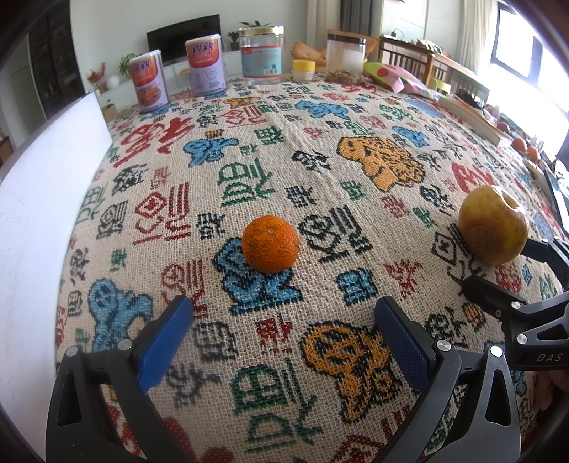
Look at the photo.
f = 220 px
Query: How far does the camera sit from the spot at pixel (x=352, y=103)? In m, please. Digits only.
Result: 0.295
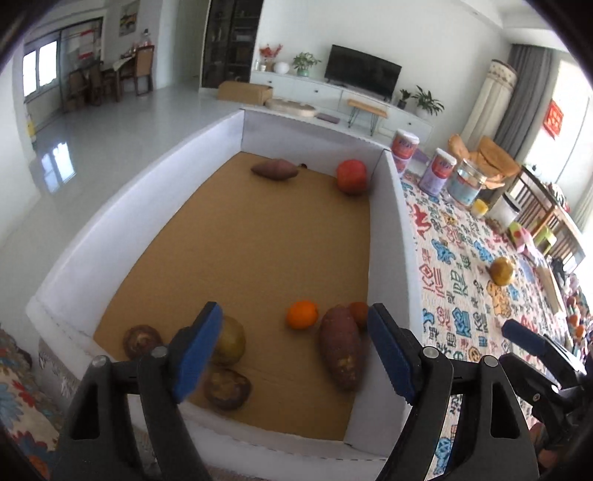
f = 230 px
Query: How far does the camera sit from the spot at pixel (x=476, y=287)? In m, please. Digits only.
Result: 0.331
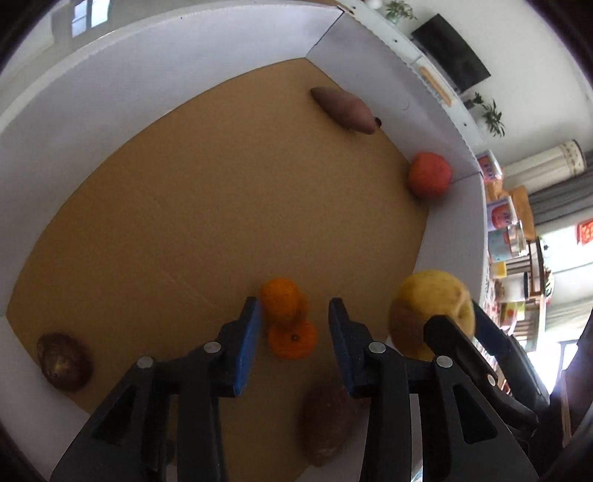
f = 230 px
Query: How far does the camera sit from the spot at pixel (x=164, y=182)? In m, please. Digits only.
Result: 0.137
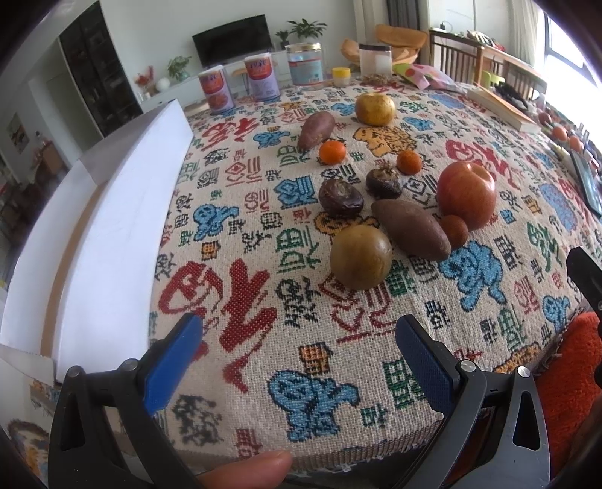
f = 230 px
Query: How far does the camera sit from the spot at pixel (x=419, y=356)? In m, please. Digits only.
Result: 0.083
